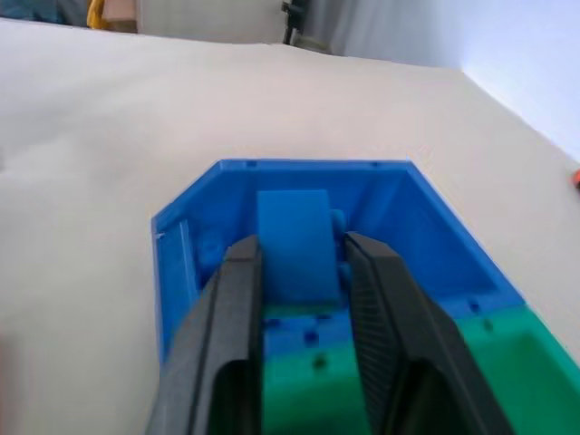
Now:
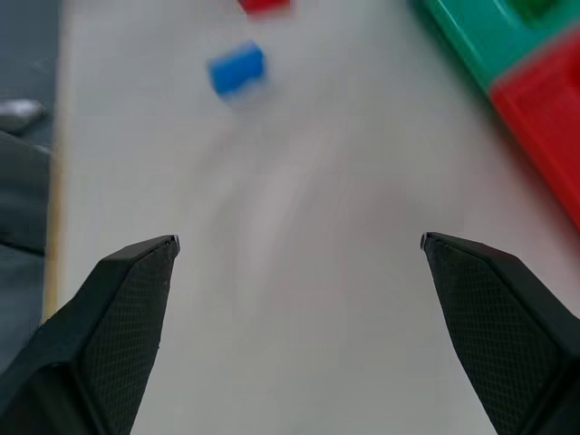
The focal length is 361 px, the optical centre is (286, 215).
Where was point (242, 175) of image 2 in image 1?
out of view
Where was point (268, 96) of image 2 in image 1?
out of view
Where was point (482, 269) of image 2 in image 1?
on the gripper
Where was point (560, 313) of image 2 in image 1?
on the gripper
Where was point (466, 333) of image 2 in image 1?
on the gripper
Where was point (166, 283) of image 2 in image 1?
on the gripper
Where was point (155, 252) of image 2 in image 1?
on the gripper
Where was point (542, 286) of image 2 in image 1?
on the gripper
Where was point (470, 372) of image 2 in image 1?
on the gripper
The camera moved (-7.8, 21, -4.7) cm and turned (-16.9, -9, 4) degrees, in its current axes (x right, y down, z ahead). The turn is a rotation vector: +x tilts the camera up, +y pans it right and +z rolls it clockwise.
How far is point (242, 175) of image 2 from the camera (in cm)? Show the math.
Match in image 1: out of view, so can't triangulate
Estimated depth ~ 18.0 cm
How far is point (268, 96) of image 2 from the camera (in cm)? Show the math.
Match in image 1: out of view, so can't triangulate
Estimated depth ~ 20.4 cm
